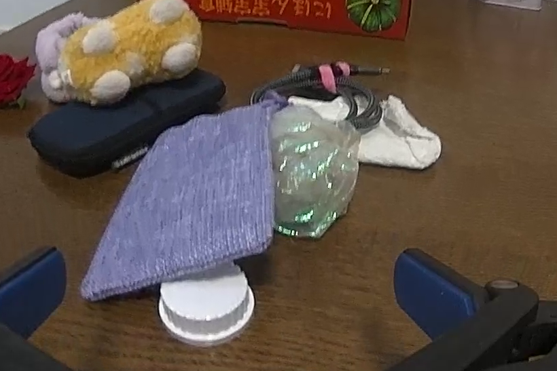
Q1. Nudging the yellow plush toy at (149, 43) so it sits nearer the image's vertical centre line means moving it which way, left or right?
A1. right

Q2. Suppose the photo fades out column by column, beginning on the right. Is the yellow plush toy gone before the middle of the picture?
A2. no

